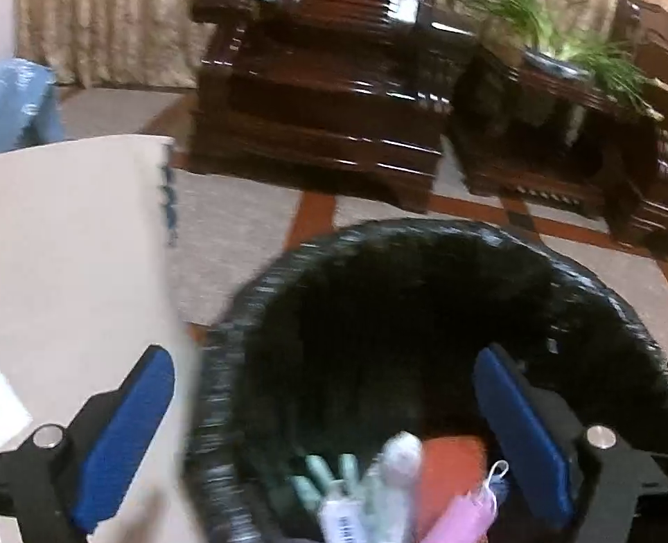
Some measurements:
Compute the norm of the vector from the spot at pixel [427, 154] to the black liner seen at [628, 327].
A) 1.9 m B) 1.0 m C) 3.5 m
Answer:
B) 1.0 m
I'd like the distance from the camera to the beige cloth seen at [31, 216].
A) 0.2 m B) 0.5 m C) 0.3 m
Answer:
C) 0.3 m
Which object, the black liner seen at [628, 327] or the spot at pixel [355, 59], has more distance to the camera?
A) the black liner seen at [628, 327] B) the spot at pixel [355, 59]
Answer:
B) the spot at pixel [355, 59]
Estimate how far from the lens the spot at pixel [326, 323] is. In meters, please.
Answer:
0.3 m.
What's the range from the camera to the spot at pixel [129, 293] (meters)?
Answer:
0.3 m.
Distance of the spot at pixel [244, 176] from the lens?
A) 1.4 m B) 2.8 m C) 0.7 m D) 0.3 m
Answer:
A) 1.4 m
